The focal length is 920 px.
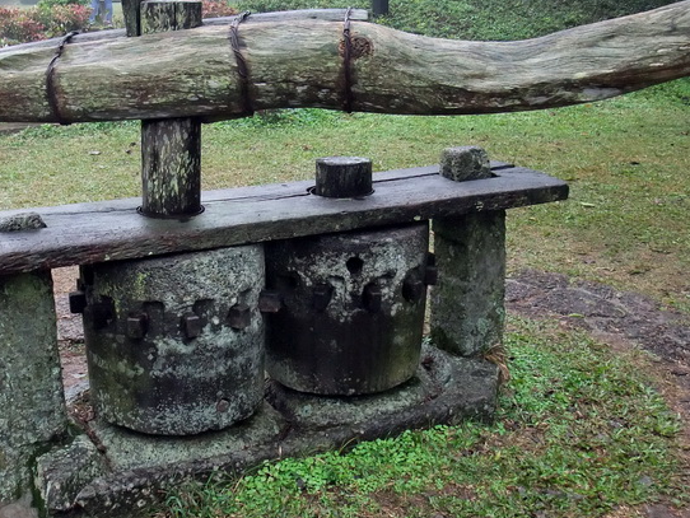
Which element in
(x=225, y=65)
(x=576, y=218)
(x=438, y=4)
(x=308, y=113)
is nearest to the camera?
(x=225, y=65)

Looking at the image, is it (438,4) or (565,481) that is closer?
(565,481)

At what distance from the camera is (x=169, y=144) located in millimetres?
3255

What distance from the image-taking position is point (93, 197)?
23.7ft

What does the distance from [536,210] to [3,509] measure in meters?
4.98

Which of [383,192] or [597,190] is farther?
[597,190]

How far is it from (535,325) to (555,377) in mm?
680

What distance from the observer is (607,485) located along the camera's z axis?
3494 millimetres

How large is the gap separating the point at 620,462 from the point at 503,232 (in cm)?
110

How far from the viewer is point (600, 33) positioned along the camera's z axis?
3283 millimetres

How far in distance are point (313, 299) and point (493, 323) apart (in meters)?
1.05

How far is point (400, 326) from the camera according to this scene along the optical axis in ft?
12.1

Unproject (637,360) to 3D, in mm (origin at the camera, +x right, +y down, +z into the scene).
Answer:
(1420, 498, 4607)

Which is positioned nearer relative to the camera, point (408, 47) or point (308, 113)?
point (408, 47)

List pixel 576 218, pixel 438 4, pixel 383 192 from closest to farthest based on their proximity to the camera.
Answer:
pixel 383 192, pixel 576 218, pixel 438 4

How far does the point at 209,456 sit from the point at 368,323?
31.6 inches

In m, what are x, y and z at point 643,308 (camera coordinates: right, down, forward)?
(1.66, 0.28, 5.27)

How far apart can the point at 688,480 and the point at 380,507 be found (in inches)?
47.1

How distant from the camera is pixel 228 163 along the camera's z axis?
840 centimetres

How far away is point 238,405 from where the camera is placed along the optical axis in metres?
3.46

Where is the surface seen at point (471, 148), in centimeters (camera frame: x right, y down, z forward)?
(54, -48, 402)

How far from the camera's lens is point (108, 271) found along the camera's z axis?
3.17 m

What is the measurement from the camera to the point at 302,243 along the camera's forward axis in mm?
3498
